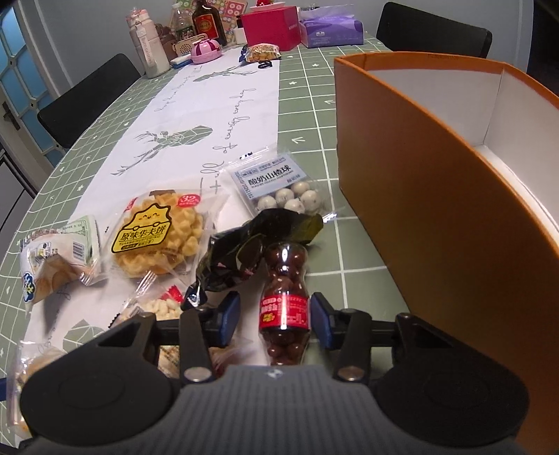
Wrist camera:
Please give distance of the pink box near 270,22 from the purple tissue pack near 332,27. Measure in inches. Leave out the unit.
5.9

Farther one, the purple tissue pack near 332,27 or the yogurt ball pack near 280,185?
purple tissue pack

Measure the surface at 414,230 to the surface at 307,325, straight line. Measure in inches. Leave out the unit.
3.0

